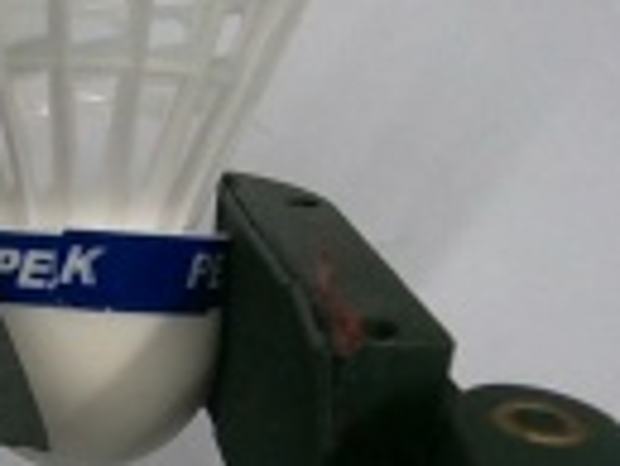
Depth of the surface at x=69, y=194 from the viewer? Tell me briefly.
It's roughly 8.1 cm from the lens.
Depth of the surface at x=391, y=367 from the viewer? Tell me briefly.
It's roughly 8.1 cm from the lens.
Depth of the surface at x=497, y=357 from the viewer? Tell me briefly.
It's roughly 17.8 cm from the lens.
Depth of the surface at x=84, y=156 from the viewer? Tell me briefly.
It's roughly 8.0 cm from the lens.
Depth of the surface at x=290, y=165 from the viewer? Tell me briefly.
It's roughly 17.9 cm from the lens.
